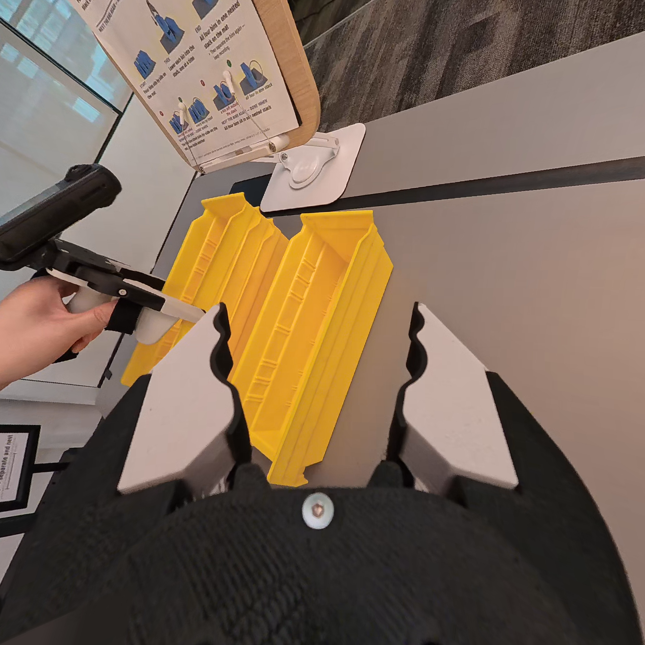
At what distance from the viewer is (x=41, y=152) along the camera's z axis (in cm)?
213.8

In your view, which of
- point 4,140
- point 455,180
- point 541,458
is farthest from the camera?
point 4,140

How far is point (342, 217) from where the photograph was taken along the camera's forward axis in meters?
0.302

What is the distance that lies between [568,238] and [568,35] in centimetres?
151.7

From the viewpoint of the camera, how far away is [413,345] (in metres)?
0.101

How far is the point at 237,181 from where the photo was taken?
0.709 metres

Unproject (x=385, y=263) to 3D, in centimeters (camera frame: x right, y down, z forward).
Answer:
(7.8, -7.3, 33.5)

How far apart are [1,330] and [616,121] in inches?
23.93

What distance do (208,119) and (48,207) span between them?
0.275 m

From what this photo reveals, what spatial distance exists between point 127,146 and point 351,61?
6.820 feet

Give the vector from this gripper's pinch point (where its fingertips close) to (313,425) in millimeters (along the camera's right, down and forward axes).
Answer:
(-8, 124, 138)

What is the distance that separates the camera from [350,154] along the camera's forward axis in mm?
477

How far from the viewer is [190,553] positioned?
0.045 m

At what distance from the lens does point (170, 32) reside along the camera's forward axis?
32.6 centimetres

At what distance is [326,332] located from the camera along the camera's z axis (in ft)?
0.869

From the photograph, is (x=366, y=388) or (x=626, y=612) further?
(x=366, y=388)

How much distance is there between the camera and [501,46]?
4.052 ft

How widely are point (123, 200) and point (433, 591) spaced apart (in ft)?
10.880

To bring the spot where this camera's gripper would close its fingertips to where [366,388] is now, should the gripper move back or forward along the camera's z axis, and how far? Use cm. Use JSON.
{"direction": "forward", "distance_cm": 17.5}

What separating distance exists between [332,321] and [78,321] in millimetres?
246

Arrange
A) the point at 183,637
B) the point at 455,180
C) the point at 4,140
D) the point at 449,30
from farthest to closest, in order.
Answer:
the point at 4,140 → the point at 449,30 → the point at 455,180 → the point at 183,637

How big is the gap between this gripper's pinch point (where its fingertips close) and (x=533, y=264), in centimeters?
24.6

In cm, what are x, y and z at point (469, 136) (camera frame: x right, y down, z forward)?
(19.4, -24.5, 35.7)

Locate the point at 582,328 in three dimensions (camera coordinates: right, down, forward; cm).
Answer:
(22.5, 0.5, 23.4)

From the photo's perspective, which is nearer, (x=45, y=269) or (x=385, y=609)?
(x=385, y=609)

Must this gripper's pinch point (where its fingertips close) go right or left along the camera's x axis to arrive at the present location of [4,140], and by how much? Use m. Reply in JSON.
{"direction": "left", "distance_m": 2.343}

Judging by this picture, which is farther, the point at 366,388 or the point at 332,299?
the point at 332,299
